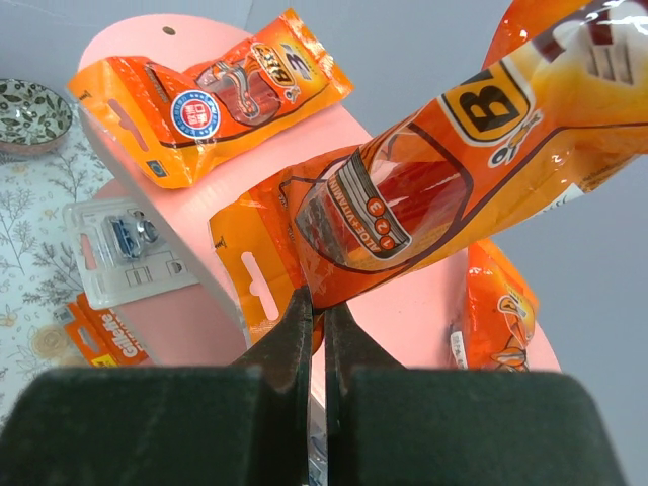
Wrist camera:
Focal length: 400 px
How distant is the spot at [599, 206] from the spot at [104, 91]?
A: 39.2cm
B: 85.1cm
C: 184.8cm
A: 39.2cm
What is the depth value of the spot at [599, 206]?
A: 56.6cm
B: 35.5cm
B: 35.5cm
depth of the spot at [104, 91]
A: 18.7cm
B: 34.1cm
A: 18.7cm
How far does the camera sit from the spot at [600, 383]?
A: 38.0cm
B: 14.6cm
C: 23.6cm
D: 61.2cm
A: 38.0cm
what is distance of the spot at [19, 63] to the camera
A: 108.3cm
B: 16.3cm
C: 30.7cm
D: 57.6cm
D: 57.6cm
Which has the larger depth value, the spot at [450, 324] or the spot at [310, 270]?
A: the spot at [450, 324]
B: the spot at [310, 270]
A: the spot at [450, 324]
